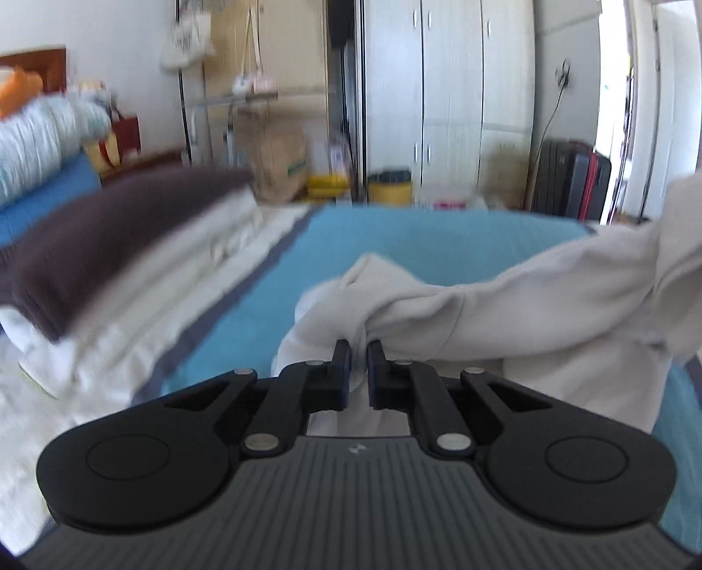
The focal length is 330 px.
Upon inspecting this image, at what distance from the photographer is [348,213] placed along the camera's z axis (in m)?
0.578

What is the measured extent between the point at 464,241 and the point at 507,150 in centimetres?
159.4

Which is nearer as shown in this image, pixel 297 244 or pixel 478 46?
pixel 297 244

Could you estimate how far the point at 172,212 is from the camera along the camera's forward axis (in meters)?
0.313

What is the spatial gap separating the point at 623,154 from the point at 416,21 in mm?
1289

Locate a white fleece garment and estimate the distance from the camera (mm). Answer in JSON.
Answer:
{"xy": [505, 307], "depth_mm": 141}

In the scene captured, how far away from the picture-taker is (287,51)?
153.0 centimetres

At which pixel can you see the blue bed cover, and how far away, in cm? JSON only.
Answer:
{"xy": [417, 237], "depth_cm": 48.1}

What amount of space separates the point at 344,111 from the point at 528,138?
111.1 centimetres

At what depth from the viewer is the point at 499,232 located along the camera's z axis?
1.598 ft

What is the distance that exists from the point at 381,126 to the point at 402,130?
0.376 ft

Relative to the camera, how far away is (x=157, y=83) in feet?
4.119

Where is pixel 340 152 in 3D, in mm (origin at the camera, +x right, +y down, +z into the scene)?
(-83, -661, 1762)

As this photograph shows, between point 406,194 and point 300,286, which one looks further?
point 406,194

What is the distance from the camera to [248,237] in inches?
18.98

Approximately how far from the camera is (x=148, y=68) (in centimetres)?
115.8

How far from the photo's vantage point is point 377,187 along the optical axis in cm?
147.6

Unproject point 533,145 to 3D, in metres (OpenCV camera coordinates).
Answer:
(1.071, -0.753, 1.660)

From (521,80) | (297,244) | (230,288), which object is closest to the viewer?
(230,288)
